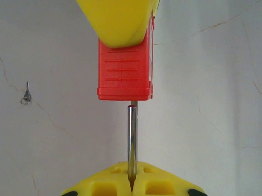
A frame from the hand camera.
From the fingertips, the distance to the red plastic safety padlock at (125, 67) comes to 5.7 cm.
